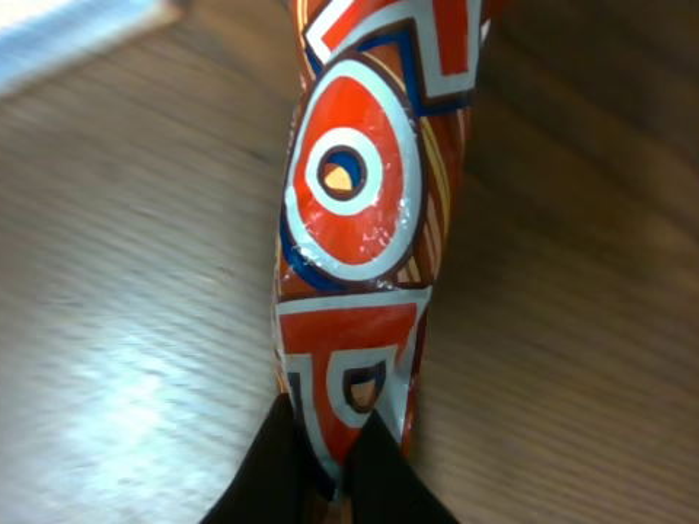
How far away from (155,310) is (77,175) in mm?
41

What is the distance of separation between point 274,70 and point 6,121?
70mm

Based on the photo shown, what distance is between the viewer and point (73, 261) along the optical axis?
119 millimetres

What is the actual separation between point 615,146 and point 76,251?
0.483 ft

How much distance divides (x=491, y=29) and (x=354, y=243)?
8.5 cm

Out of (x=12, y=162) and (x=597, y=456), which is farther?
(x=597, y=456)

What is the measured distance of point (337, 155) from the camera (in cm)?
7.4

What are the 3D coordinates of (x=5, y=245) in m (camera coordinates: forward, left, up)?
(0.117, 0.091, 0.004)

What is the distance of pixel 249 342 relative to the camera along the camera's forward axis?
128mm

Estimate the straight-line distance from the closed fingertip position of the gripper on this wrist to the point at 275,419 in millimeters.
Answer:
17

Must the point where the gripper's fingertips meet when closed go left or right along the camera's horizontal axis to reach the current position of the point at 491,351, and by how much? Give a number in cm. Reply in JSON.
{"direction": "right", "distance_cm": 4.7}

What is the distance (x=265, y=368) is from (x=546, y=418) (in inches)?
3.23

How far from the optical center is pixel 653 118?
0.133 metres

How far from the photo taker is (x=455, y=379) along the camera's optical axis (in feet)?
0.446

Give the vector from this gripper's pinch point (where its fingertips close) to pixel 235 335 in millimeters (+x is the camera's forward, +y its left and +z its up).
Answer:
(32, 23, 14)

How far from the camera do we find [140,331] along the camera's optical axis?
124 mm

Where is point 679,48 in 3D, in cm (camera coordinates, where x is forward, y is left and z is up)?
(13.1, -8.7, 5.7)

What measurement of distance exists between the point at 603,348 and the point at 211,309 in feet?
0.364

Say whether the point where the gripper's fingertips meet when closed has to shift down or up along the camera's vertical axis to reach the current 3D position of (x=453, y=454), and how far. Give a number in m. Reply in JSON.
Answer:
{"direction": "down", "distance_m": 0.021}

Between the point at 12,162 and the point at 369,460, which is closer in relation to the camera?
the point at 369,460

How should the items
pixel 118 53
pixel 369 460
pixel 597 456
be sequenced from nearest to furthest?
pixel 369 460 → pixel 118 53 → pixel 597 456

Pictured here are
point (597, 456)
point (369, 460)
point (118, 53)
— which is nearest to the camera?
point (369, 460)

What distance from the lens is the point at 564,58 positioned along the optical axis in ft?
0.421

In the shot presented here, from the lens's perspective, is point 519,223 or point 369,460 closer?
point 369,460

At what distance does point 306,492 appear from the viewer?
77mm

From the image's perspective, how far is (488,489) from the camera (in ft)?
0.464

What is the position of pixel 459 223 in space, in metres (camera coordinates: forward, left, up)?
(0.131, -0.029, 0.010)
